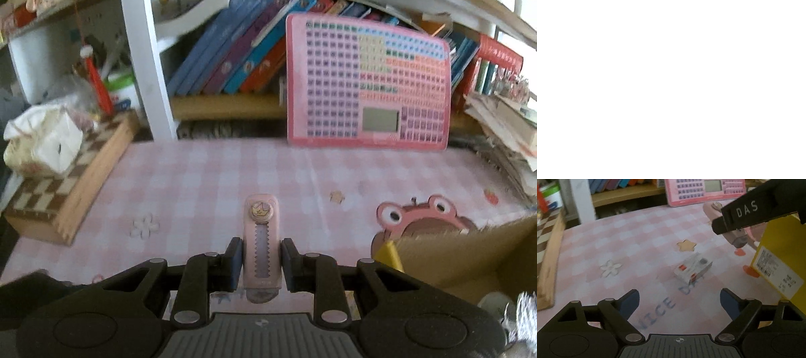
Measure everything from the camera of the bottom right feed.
**Question:** Quick check: width of the small white staple box at (694, 269)? Give it in centimetres.
**Answer:** roughly 3.5 cm

**Question:** Determine the distance from the knife at (737, 236) to the yellow cardboard box at (792, 263). Give it in centimetres.
**Answer:** roughly 10.2 cm

